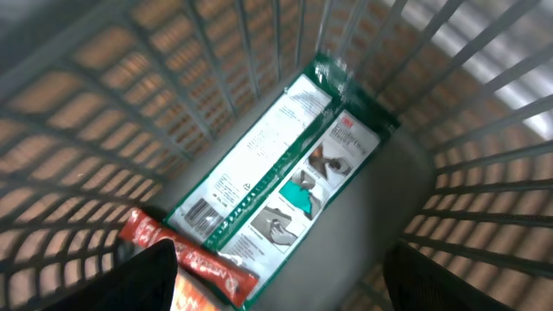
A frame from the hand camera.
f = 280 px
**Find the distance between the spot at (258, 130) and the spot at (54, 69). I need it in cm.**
22.5 cm.

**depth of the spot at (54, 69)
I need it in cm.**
13.3 cm.

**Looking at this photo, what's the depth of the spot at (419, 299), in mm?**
73 mm.

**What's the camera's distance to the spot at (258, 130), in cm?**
34.2 cm.

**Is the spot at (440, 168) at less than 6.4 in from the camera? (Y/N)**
N.

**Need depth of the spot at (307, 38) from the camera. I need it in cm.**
31.2 cm.

